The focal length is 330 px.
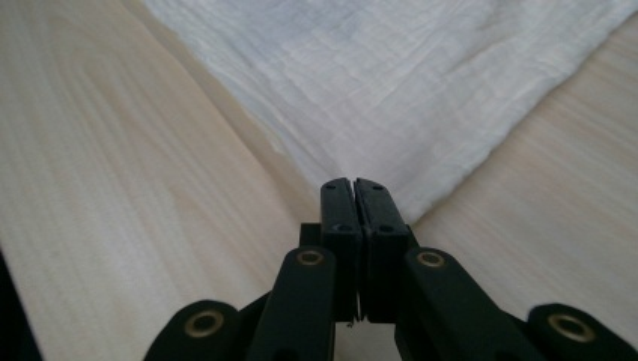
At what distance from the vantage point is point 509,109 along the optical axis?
14.6 cm

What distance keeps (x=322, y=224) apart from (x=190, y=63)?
13.7 centimetres

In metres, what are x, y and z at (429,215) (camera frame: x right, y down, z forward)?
(0.043, 0.014, 0.127)

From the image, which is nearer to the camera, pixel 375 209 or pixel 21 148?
pixel 375 209

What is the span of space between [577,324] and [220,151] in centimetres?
13.3

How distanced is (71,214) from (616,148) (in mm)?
231

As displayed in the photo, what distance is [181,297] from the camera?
12.1 cm

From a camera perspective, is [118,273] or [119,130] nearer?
[118,273]

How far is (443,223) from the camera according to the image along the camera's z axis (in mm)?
126

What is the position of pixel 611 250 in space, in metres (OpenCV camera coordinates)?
(0.105, 0.025, 0.117)

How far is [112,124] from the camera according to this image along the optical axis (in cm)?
15.9

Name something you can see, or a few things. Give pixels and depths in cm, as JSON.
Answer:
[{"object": "cloth", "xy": [391, 83], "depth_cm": 15.7}]

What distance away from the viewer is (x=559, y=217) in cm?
12.3

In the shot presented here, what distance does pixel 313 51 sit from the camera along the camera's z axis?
17.0 cm

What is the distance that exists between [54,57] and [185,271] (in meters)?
0.15

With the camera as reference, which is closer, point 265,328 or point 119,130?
point 265,328

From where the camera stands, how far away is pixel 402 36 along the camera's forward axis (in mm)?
170

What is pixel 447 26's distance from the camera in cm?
17.1
